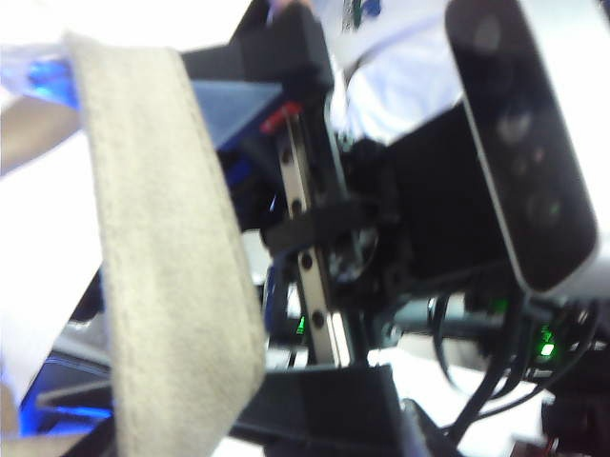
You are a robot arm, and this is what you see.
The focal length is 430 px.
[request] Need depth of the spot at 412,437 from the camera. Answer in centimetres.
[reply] 8.5
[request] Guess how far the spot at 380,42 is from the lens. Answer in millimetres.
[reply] 625
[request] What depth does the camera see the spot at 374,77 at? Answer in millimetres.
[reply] 629
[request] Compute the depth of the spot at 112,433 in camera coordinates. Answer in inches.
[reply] 3.2
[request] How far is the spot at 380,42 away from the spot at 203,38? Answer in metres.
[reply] 0.253
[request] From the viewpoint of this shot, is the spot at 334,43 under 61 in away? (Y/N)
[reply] Y
